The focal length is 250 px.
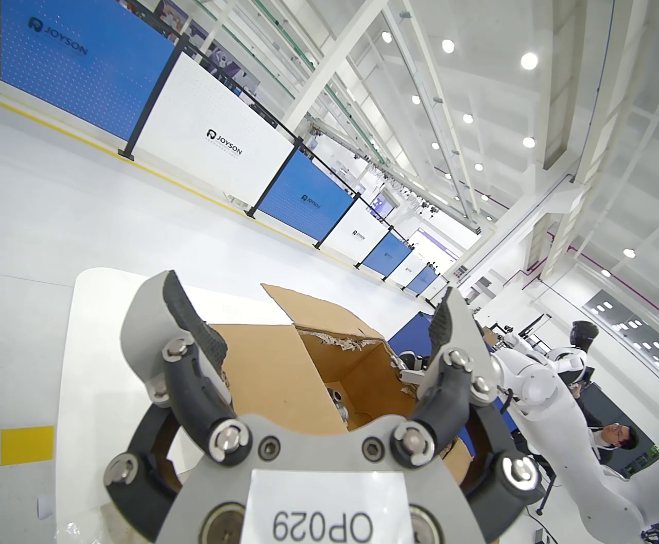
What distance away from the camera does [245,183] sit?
2925mm

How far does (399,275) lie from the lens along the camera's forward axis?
256.99 inches

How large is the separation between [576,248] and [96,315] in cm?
1355.6

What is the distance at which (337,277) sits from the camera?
377.1 cm

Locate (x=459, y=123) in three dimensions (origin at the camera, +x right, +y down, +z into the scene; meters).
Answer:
(4.190, -4.643, 7.173)

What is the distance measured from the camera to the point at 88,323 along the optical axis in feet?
1.03

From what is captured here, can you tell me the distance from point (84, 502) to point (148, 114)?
2.82 metres

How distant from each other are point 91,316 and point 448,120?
8233 millimetres

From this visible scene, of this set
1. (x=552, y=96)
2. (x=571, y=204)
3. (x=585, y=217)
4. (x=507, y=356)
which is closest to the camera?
(x=507, y=356)

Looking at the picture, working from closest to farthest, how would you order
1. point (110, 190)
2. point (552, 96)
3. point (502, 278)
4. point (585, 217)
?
point (110, 190), point (552, 96), point (585, 217), point (502, 278)

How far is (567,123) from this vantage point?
16.842ft

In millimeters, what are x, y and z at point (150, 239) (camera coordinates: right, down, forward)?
(-1094, -246, 1553)

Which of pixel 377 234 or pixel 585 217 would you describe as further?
pixel 585 217

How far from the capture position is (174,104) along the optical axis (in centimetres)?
211.3

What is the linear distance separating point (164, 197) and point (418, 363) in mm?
2372

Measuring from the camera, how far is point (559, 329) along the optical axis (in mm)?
8660

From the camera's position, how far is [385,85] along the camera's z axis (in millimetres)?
7207

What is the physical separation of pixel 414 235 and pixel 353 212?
574.0 cm

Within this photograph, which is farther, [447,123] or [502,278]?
[502,278]

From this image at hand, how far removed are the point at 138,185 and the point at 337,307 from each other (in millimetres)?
2209

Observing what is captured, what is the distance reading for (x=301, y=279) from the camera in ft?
9.10

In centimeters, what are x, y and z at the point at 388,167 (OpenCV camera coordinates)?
(241.1, -387.5, 858.6)

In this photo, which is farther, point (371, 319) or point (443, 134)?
point (443, 134)
